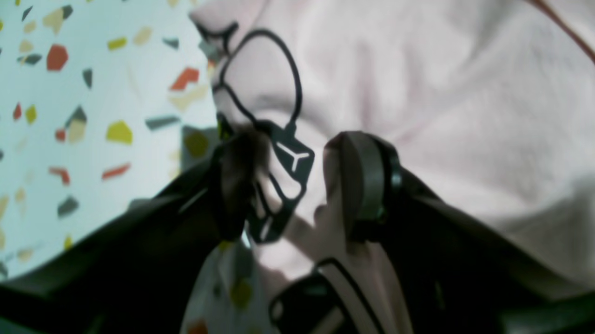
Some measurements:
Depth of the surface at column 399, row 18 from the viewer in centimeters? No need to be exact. 11
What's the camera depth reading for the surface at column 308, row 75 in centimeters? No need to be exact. 11
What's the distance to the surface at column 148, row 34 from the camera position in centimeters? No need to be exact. 11
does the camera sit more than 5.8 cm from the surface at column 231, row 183 Yes
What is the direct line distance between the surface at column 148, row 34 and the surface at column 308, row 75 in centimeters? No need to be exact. 7
